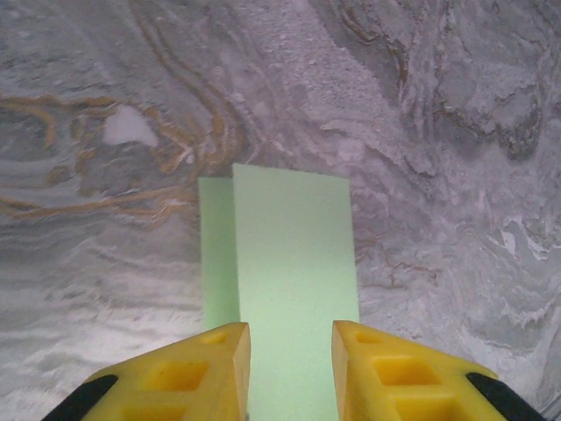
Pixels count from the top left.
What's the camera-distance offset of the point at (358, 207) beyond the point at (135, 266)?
0.077 m
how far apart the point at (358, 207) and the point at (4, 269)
0.184 m
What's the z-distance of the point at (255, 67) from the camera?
0.184 m
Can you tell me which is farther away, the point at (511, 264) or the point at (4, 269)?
the point at (511, 264)
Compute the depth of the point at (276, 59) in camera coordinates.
0.192 m
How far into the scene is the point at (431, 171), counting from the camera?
0.273 m
